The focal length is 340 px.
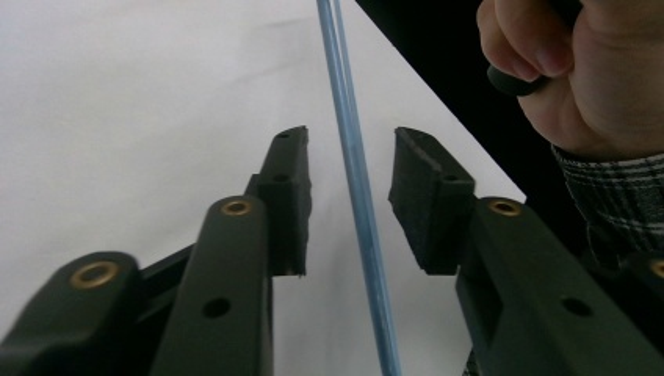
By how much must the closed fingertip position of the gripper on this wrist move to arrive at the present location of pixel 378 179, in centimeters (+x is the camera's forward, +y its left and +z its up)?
(17.6, -3.4, 0.3)

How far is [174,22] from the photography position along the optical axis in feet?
0.800

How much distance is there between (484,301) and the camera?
0.077 metres

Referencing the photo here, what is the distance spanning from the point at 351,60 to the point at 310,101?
0.306 ft

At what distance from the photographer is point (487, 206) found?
0.265 ft

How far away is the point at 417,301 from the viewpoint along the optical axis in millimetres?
245

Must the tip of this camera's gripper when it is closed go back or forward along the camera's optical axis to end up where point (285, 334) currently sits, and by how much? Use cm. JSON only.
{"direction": "forward", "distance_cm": 7.6}

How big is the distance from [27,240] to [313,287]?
0.139 metres

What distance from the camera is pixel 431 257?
0.309 feet

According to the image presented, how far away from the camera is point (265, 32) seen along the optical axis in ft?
0.967

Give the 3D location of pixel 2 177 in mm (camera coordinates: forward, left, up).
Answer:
(148, 144, 5)

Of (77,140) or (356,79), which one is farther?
(356,79)

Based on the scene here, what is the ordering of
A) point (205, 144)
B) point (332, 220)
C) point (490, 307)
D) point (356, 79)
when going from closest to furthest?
point (490, 307), point (205, 144), point (332, 220), point (356, 79)

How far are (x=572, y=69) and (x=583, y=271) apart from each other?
10.8 centimetres

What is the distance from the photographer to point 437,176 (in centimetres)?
8.7

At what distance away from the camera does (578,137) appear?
15.6cm

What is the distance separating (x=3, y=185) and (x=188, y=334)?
0.159 meters

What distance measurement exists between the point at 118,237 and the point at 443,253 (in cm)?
15.0

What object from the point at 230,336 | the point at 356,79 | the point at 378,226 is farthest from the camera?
the point at 356,79

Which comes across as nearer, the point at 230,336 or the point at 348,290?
the point at 230,336

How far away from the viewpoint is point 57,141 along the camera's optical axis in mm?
166

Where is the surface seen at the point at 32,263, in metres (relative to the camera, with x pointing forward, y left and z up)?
(0.140, 0.125, -0.031)

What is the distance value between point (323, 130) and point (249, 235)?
0.706ft

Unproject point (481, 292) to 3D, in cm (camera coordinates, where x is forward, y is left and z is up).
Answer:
(7.9, -3.5, -2.4)

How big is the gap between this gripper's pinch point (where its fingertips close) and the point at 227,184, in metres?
0.121

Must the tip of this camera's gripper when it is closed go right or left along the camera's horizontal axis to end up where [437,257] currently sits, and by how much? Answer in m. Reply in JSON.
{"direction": "right", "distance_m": 0.025}
